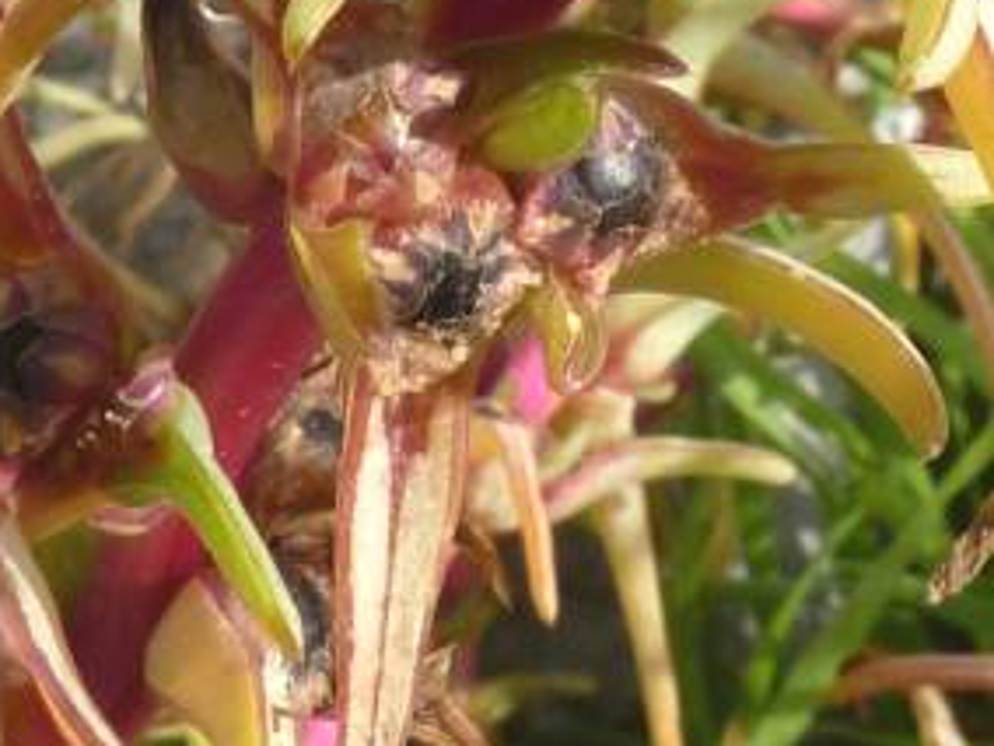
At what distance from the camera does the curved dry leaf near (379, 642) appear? About 9.8 cm
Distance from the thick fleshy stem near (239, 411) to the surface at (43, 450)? About 0.5 cm
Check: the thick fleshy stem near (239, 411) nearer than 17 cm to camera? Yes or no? Yes
